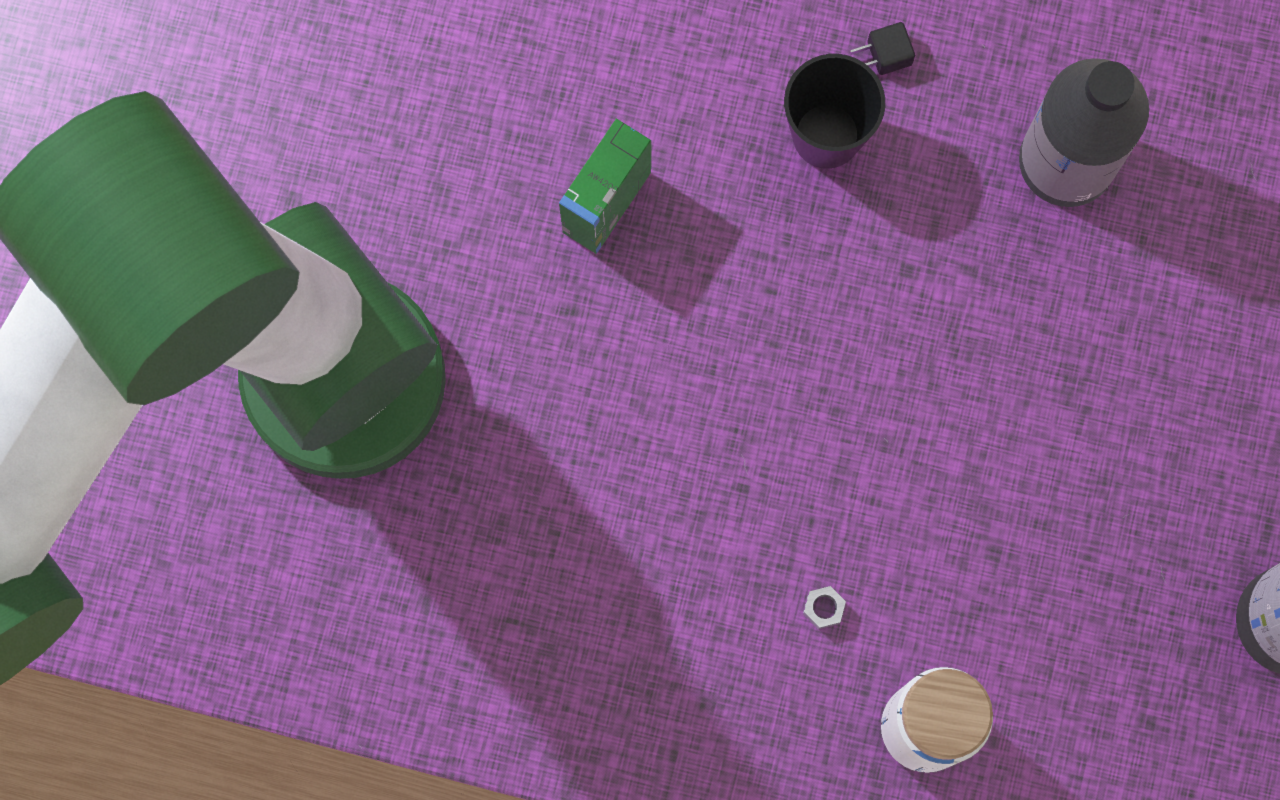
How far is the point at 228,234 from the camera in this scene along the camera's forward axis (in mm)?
1283

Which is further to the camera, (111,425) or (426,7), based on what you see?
(426,7)

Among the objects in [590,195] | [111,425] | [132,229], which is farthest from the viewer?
[590,195]

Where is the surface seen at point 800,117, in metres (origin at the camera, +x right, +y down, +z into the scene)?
(0.115, -0.202, 1.858)

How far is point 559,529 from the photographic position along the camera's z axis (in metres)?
1.813

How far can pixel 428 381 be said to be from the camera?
5.895 ft

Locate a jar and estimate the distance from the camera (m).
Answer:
(937, 720), 1.648 m

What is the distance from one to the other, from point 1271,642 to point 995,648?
187mm

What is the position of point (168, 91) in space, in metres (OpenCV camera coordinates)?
(-0.339, -0.222, 1.873)

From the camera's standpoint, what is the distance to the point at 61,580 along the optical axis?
145.9 cm

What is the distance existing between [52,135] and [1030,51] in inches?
32.89

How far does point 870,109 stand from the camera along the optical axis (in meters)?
1.818

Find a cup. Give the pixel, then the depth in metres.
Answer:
(833,108), 1.865 metres

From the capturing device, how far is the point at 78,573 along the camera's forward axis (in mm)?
1808

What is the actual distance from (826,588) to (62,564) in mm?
530

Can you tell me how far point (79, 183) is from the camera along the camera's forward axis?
127.4 centimetres

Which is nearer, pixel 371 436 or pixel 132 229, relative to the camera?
pixel 132 229

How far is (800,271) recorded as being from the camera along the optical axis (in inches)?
72.71

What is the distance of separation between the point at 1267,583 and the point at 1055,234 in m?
0.297
